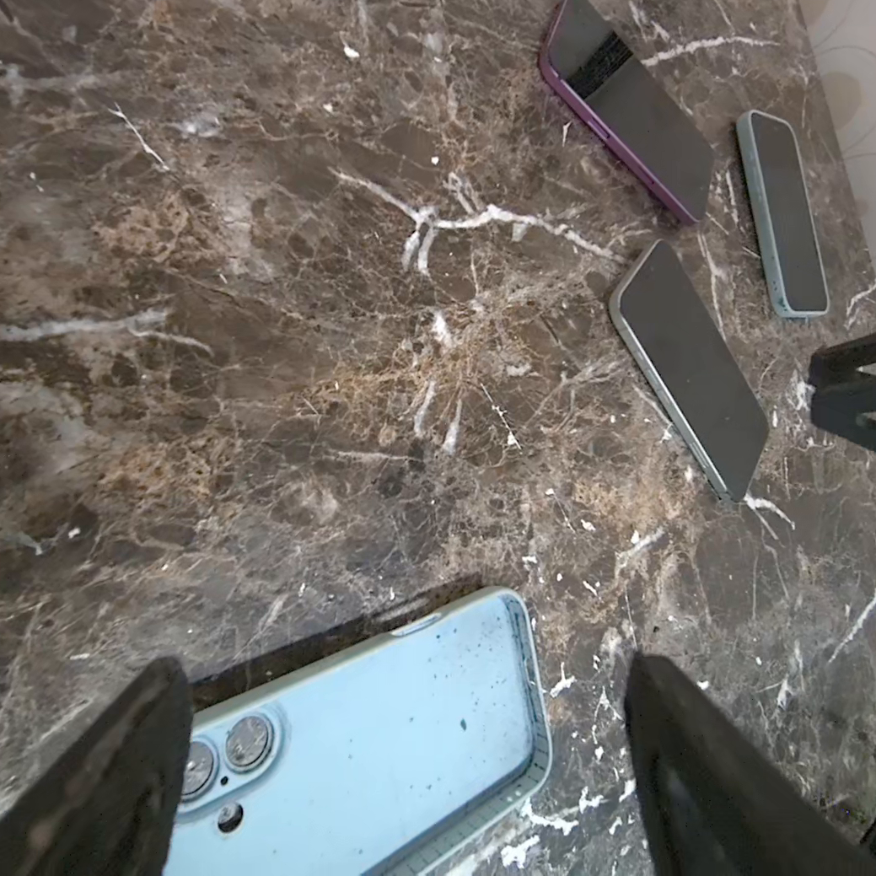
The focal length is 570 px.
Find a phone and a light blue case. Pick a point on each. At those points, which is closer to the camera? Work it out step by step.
Phone: at (593, 69), depth ≈ 33.2 cm
Light blue case: at (407, 726), depth ≈ 20.9 cm
Depths: 20.9 < 33.2
Answer: light blue case
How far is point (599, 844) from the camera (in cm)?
24.9
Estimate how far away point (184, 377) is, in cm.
19.0
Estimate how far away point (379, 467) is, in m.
0.223
